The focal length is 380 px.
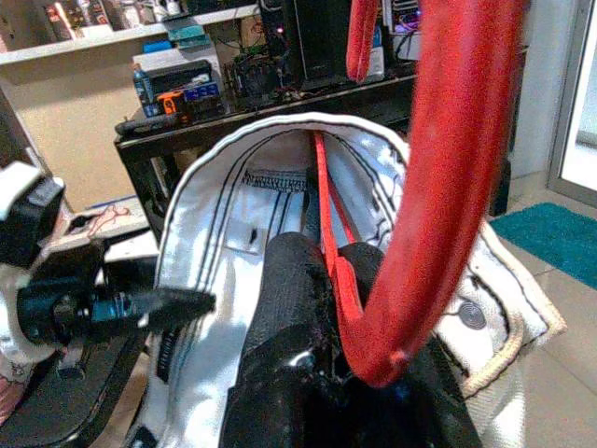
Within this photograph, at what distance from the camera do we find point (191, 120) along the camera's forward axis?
3.820ft

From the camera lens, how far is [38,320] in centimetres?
22.5

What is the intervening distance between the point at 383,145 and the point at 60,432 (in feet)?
2.653

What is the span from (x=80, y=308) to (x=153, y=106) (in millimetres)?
1185

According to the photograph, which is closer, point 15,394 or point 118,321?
point 118,321

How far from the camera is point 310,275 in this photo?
0.070 m

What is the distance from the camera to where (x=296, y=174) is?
173 millimetres

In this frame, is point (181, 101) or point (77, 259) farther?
point (181, 101)

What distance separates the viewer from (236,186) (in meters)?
0.185

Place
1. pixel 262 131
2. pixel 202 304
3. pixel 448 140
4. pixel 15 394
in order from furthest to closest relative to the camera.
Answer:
pixel 15 394 → pixel 202 304 → pixel 262 131 → pixel 448 140

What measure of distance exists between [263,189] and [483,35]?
0.145 meters

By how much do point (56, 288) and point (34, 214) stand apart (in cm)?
4.9

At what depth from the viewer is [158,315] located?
0.236m

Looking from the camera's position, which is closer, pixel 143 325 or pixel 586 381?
pixel 143 325

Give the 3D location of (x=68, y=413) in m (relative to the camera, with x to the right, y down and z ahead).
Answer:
(-0.429, 0.361, 0.696)

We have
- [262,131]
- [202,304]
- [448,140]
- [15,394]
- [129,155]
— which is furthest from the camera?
[129,155]

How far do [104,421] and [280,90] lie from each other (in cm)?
100.5

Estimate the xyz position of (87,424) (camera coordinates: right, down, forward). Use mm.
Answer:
(-388, 376, 685)

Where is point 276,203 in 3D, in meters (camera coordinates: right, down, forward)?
(-0.011, -0.008, 0.182)

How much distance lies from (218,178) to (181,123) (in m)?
1.079

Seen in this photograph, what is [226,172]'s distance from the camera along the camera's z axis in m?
0.180

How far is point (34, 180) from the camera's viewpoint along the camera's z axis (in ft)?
0.742

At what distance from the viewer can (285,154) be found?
16.8 cm
